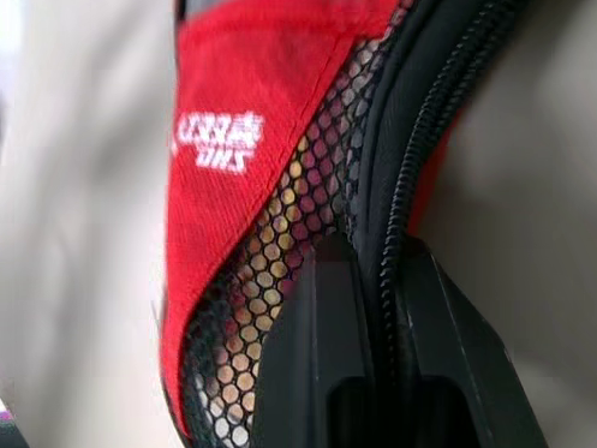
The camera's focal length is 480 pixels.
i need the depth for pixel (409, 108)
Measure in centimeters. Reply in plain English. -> Pixel (409, 108) lies at roughly 8.0 cm from the camera.
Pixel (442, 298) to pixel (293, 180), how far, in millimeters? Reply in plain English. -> Taking depth into account, pixel (442, 298) and pixel (293, 180) are 49 mm apart.
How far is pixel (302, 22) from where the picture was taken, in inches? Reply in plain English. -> Pixel (302, 22) is at a depth of 4.8 in.
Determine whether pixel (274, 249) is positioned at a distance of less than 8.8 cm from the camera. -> no
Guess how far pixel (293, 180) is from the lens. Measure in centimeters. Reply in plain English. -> In camera coordinates, pixel (293, 180) has a depth of 10.9 cm.
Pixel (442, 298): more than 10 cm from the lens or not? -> no
